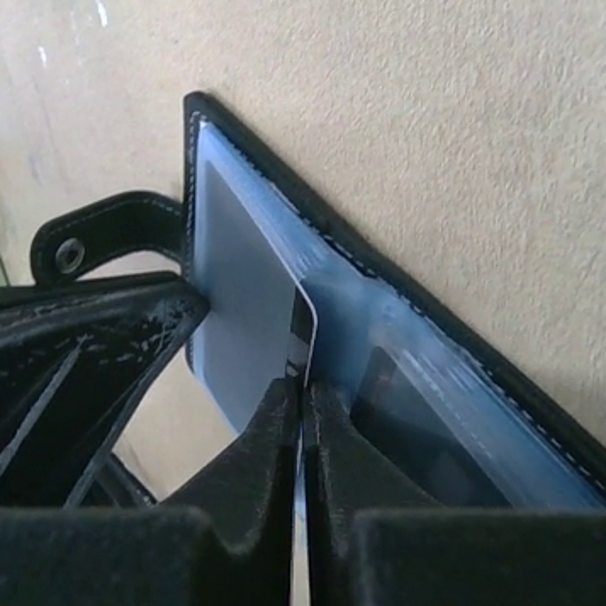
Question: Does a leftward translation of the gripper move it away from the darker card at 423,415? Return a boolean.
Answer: True

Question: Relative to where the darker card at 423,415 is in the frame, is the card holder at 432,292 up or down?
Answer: Up.

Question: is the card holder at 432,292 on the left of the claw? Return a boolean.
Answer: False

